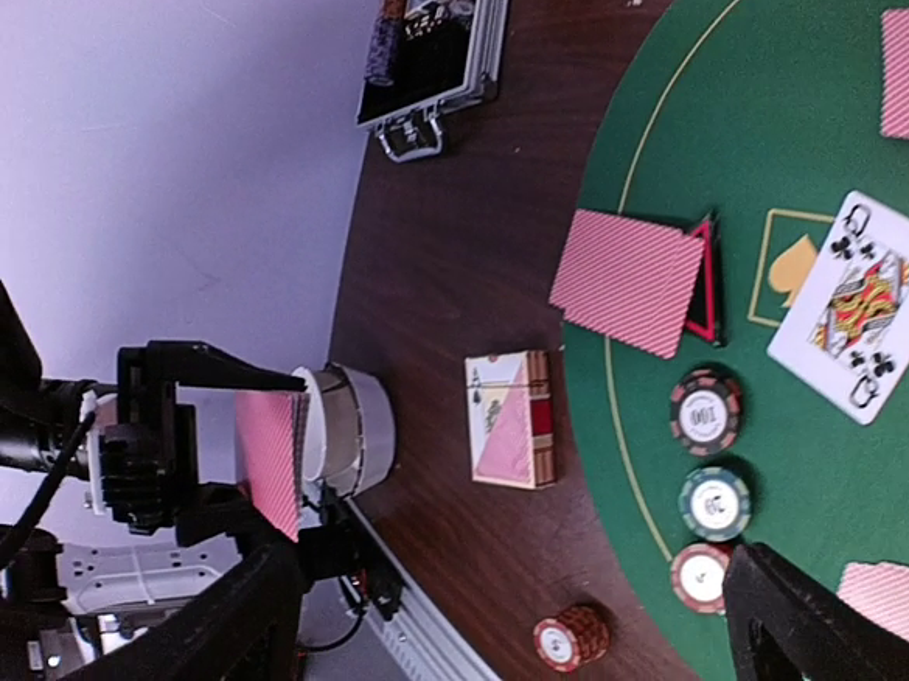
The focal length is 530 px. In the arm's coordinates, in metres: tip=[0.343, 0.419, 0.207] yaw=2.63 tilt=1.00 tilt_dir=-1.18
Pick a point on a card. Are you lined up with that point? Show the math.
Card: pixel (872, 296)
Where the gripper would land if it went straight down: (826, 450)
Error right in the picture ~ 0.027 m
Error up in the picture ~ 0.069 m
Picture right, in the arm's axes = (cos(yaw), sin(yaw)) = (cos(2.63), sin(2.63)) = (-0.872, 0.490)
Picture up, in the arm's axes = (-sin(yaw), cos(yaw)) = (-0.490, -0.872)
Move = error right * picture right + error up * picture up = 0.027 * (-0.872, 0.490) + 0.069 * (-0.490, -0.872) = (-0.057, -0.047) m
Target = tip + move = (0.343, 0.419) + (-0.057, -0.047) = (0.286, 0.372) m
Distance to move = sqrt((-0.057)**2 + (-0.047)**2) = 0.074 m
Lined up (within 0.02 m)? 0.074 >= 0.02, so no
